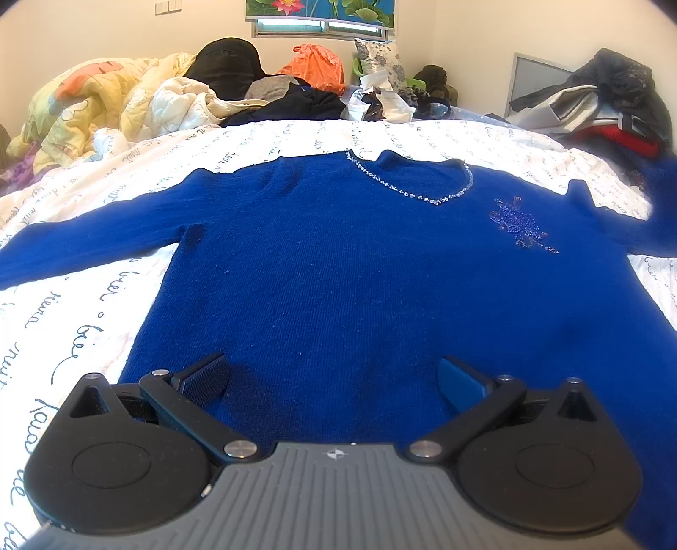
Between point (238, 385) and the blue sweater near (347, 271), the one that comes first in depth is point (238, 385).
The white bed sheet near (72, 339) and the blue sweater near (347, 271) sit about 19 cm from each other.
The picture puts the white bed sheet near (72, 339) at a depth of 15 cm.
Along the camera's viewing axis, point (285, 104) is 67 cm out.
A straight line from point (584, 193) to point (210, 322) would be 45 cm long.
